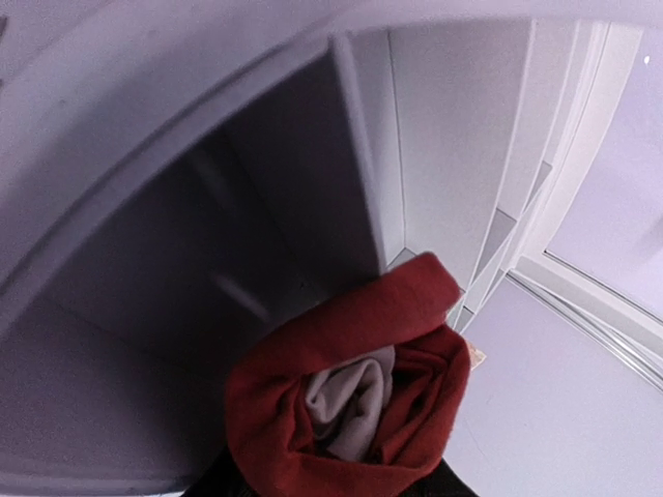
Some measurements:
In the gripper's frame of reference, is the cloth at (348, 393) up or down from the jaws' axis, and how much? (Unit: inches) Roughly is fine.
1 inch up
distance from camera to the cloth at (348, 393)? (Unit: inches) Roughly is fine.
3 inches
